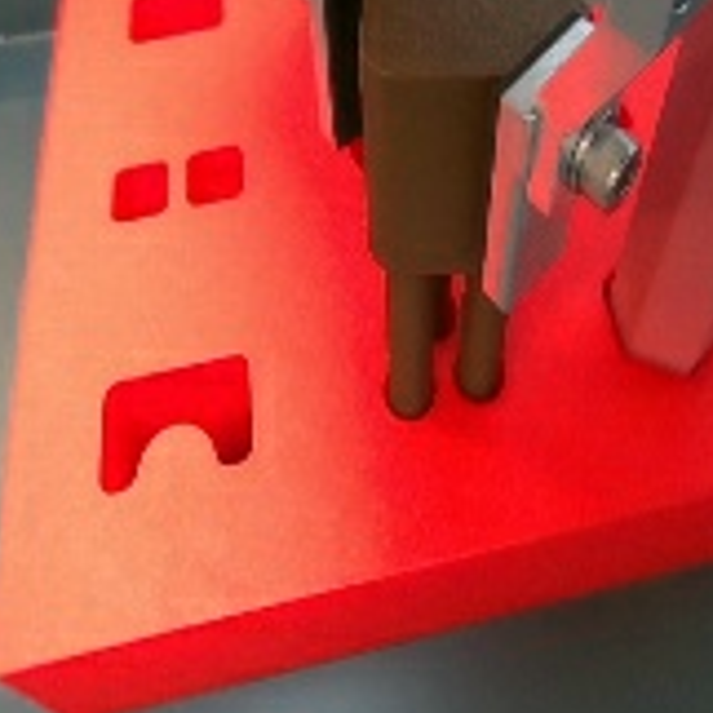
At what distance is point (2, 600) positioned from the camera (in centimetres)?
17.8

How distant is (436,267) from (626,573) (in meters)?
0.11

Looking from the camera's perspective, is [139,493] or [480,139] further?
[139,493]

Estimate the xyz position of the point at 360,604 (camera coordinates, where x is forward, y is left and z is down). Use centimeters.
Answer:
(18.0, -0.1, 4.8)

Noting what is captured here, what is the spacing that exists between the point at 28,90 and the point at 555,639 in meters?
0.29

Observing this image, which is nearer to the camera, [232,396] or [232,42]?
[232,396]

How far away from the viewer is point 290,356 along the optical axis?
198mm

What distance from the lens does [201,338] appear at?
203 millimetres

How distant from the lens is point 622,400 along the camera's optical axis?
184 millimetres

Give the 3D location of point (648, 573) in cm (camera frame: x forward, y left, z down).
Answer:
(20.9, -9.0, 5.0)

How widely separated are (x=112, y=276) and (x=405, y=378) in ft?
0.31

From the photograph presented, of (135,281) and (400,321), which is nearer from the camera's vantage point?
(400,321)

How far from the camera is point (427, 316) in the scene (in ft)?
0.56

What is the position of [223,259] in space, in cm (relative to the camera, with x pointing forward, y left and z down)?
(21.4, 4.0, -2.3)

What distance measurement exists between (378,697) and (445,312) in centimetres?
8.8

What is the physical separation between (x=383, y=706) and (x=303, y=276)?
98 mm

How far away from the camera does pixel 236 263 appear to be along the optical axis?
0.21 m

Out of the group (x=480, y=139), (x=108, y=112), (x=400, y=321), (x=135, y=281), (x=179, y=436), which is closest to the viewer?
(x=480, y=139)

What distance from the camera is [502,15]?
0.381ft

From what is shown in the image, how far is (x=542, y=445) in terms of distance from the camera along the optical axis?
18.0cm

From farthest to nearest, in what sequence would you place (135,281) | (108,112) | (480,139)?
(108,112) → (135,281) → (480,139)

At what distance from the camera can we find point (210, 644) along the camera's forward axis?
18.1cm

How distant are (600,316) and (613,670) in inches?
3.14
